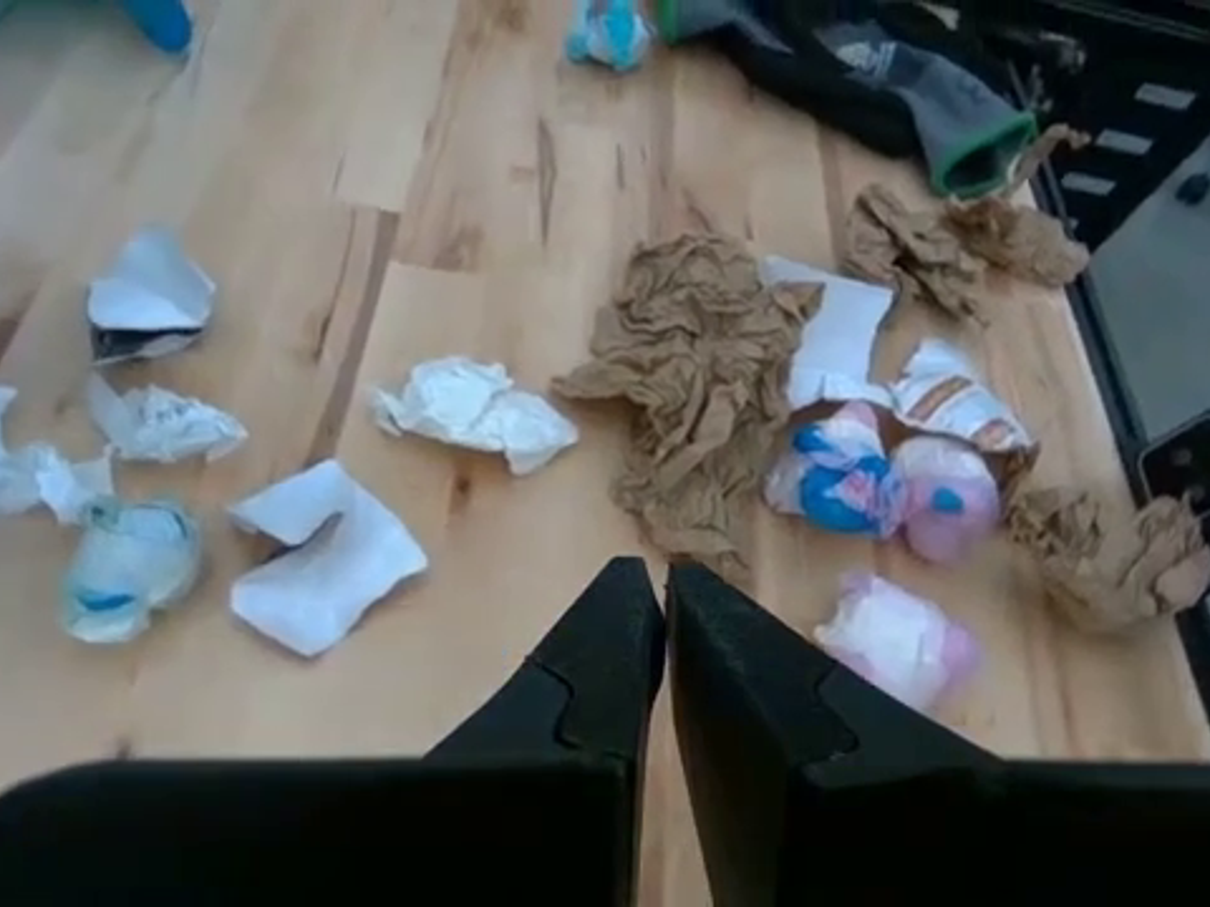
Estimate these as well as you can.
> How broad is the scattered trash at pixel <160, 427>, in centimeters?
2.5 centimeters
